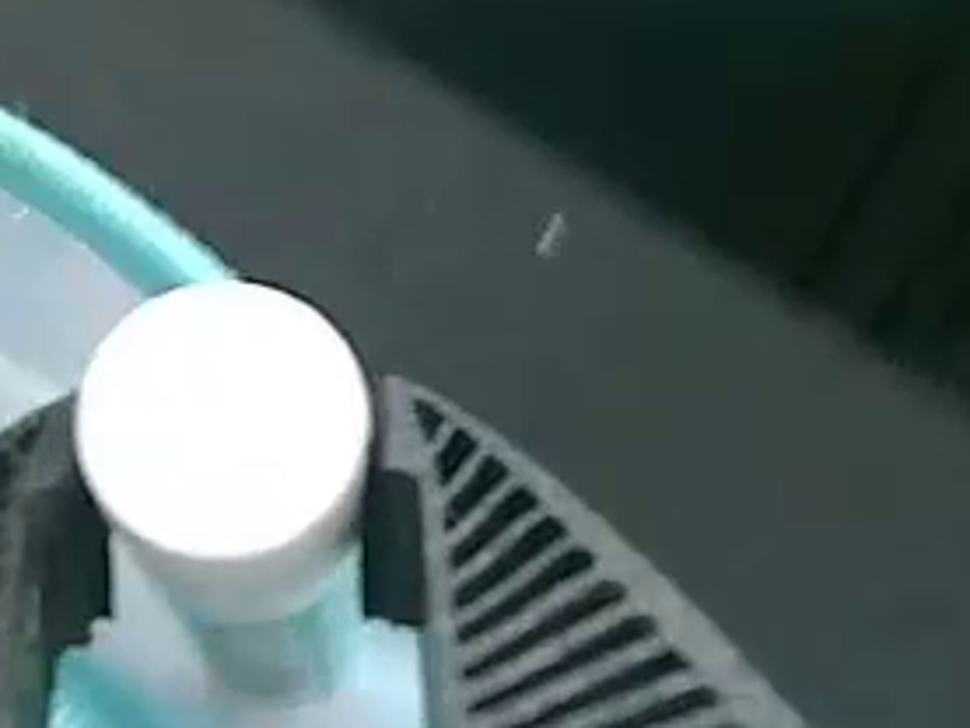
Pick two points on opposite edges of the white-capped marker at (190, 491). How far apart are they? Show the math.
Real size ≈ 2.0 cm
Endpoints: (89, 491), (362, 491)
Size in the image = 362 - 89 = 273 px
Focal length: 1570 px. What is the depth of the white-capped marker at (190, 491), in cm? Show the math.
Distance from the camera = focal length · real size / size in the image = 1570 · 2.0 / 273 = 11.5 cm
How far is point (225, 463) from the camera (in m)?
0.12
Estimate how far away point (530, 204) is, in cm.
44.2
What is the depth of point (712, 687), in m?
0.09
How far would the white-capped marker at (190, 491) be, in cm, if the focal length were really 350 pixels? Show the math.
Distance from the camera = focal length · real size / size in the image = 350 · 2.0 / 273 = 2.6 cm
